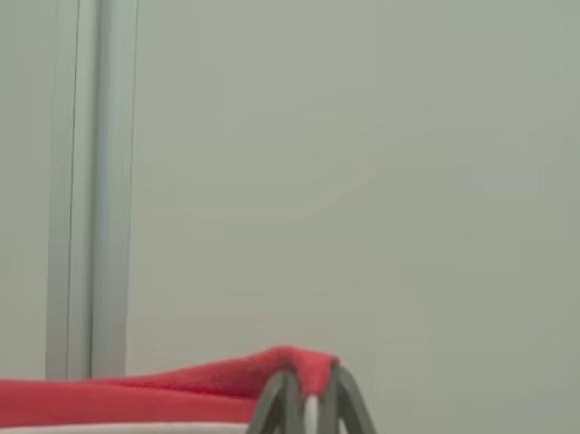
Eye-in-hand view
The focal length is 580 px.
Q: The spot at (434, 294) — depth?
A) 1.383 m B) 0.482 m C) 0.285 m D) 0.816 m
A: B
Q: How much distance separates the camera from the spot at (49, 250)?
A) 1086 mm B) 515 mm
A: B
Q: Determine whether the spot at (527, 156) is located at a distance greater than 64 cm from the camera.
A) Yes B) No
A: B
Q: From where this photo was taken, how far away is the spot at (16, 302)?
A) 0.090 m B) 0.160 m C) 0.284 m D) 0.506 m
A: D
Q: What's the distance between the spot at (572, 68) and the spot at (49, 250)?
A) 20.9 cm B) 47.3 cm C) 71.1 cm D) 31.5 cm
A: B
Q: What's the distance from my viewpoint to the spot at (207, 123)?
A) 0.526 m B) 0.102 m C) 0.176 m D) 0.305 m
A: A
